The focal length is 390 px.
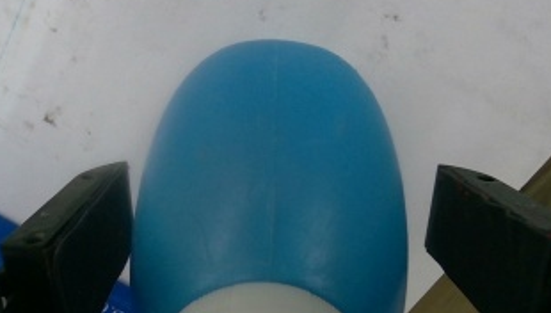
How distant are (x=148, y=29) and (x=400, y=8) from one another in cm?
13.5

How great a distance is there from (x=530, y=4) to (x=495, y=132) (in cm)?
6.8

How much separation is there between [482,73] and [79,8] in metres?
0.223

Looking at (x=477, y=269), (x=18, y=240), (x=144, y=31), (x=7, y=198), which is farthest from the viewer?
(x=7, y=198)

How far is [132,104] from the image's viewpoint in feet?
0.712

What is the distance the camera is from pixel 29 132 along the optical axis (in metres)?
0.219

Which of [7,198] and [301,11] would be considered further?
[7,198]

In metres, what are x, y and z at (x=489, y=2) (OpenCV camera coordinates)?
(0.110, -0.080, 0.210)

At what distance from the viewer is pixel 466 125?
8.89 inches

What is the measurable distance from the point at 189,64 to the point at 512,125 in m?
0.184

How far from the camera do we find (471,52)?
0.708ft

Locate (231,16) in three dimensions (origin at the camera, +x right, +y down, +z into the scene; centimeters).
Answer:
(-2.4, -7.5, 20.7)

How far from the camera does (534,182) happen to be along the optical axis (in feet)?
1.209

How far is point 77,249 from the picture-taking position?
6.9 centimetres

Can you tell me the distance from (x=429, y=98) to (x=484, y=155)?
47 millimetres

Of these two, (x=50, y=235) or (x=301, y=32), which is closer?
(x=50, y=235)

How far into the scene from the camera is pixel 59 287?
6.3 centimetres

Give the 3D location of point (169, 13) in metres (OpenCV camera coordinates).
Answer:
(-0.058, -0.078, 0.205)

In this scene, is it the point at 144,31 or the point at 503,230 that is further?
the point at 144,31

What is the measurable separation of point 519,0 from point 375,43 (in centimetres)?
7.5

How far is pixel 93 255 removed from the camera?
2.97 inches

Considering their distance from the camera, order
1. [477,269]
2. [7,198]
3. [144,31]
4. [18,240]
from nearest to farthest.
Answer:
[18,240] < [477,269] < [144,31] < [7,198]

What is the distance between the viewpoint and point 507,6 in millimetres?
211
